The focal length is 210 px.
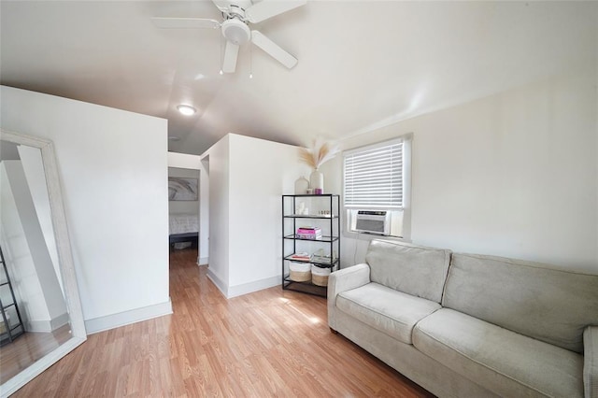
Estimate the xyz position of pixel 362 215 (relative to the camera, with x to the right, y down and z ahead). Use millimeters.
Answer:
(868, 225, 2865)

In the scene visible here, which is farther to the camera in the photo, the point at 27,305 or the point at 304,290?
the point at 304,290

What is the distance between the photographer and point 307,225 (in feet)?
11.6

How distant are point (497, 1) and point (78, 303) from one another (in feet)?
13.2

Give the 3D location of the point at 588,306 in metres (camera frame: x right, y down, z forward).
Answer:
(1.70, 0.63, 1.22)

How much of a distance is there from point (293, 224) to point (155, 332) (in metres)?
2.10

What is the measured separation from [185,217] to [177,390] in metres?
4.63

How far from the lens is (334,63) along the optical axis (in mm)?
2086

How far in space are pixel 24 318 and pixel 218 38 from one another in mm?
2869

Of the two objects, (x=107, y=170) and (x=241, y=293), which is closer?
(x=107, y=170)

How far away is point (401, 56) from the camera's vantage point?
1.84 metres

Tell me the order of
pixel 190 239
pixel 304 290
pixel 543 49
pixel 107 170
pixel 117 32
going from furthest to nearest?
pixel 190 239, pixel 304 290, pixel 107 170, pixel 117 32, pixel 543 49

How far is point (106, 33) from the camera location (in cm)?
180

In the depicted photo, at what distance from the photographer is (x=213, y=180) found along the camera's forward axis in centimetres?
342

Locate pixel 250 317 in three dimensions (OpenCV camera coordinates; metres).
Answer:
(-0.54, 1.32, 2.33)

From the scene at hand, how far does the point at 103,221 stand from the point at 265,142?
2105 mm

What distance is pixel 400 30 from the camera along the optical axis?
1652mm

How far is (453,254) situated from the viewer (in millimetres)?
1825

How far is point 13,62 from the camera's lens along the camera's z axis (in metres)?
1.80

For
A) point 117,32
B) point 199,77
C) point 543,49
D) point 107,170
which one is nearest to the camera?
point 543,49

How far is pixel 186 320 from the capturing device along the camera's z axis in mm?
2258

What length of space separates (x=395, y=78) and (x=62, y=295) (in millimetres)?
3706

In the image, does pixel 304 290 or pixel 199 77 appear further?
pixel 304 290
